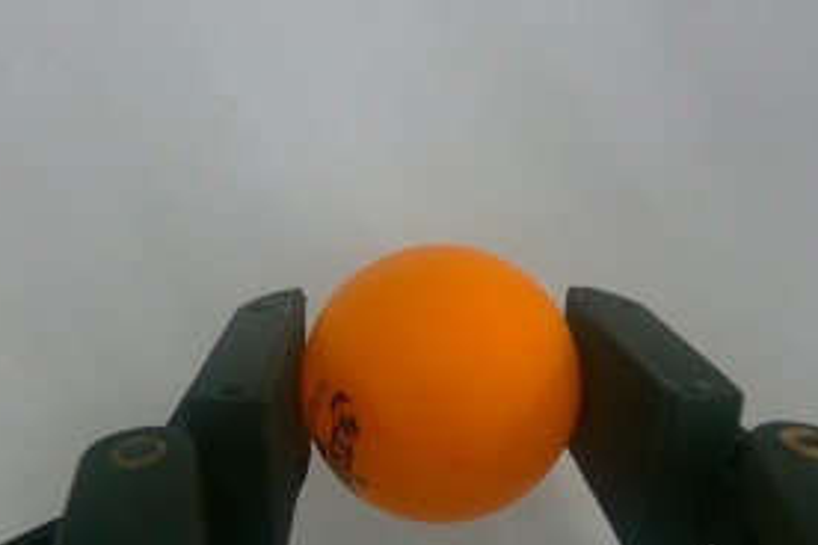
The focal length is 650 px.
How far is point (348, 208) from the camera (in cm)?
15.8
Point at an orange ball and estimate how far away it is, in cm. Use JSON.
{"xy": [440, 362], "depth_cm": 7.9}
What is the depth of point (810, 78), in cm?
15.3
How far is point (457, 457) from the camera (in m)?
0.08
